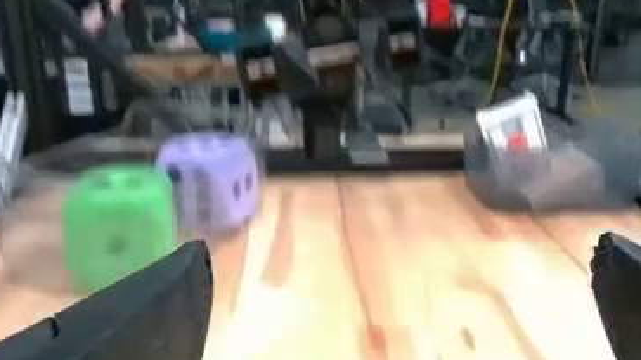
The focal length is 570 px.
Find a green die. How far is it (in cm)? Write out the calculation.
Pixel: (120, 215)
Opposite edges: (65, 234), (175, 220)
Apparent span = sqrt((175 - 65)**2 + (234 - 220)**2) = 111 px
Real span ~ 8.4 cm
Depth = focal length * real span / apparent span = 570 * 8.4 / 111 = 43.1 cm
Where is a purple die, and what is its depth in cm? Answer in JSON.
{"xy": [205, 160], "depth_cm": 54.6}
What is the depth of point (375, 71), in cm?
54.5
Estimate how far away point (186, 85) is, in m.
1.704
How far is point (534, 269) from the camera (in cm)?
51.8
